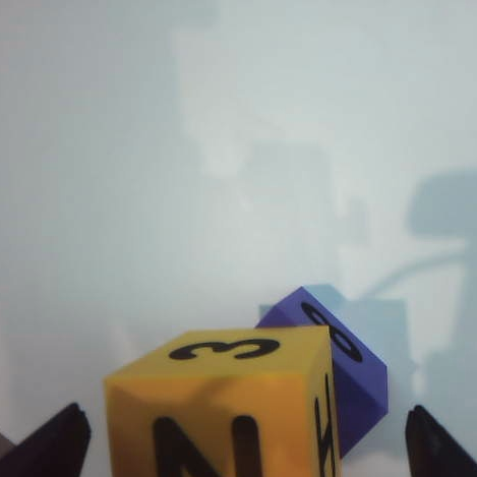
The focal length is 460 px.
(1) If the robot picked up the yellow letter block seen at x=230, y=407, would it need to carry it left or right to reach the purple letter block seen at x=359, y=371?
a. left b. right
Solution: b. right
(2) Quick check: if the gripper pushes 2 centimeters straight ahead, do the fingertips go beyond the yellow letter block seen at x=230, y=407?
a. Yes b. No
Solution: a. Yes
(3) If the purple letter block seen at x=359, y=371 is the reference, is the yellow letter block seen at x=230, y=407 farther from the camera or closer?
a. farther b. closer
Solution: b. closer
